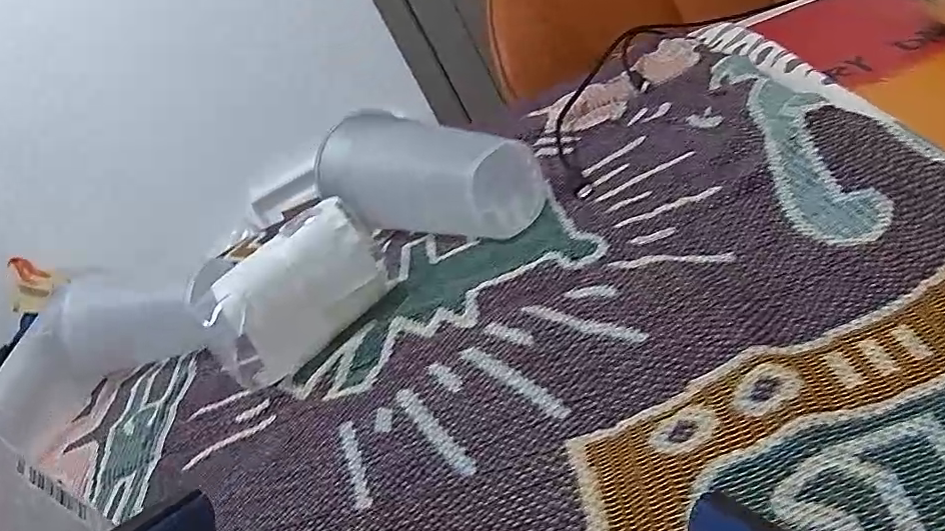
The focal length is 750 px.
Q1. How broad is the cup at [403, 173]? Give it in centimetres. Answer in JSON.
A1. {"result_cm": 6.2}

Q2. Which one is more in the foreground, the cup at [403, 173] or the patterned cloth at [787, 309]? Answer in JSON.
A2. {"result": "patterned cloth"}

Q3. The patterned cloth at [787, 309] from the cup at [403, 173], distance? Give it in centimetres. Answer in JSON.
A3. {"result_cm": 24.6}

